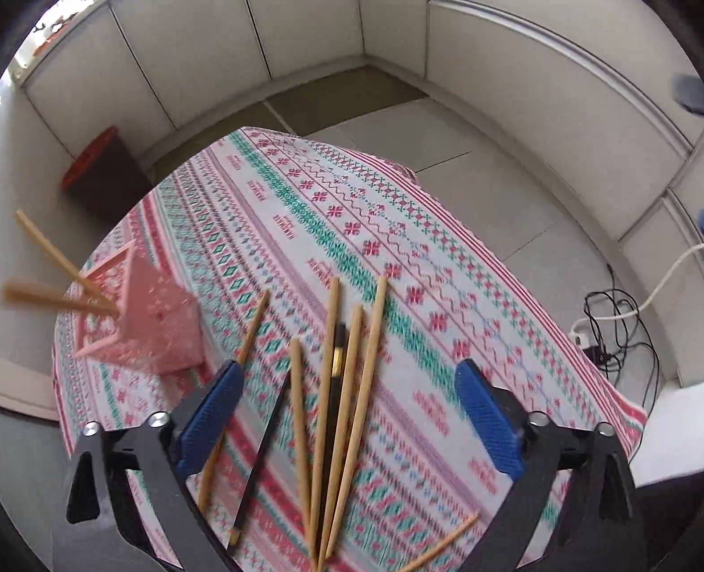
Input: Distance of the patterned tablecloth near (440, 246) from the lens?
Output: About 23 centimetres.
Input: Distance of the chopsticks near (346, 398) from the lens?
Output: About 19 centimetres.
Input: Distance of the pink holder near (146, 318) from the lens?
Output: About 15 centimetres.
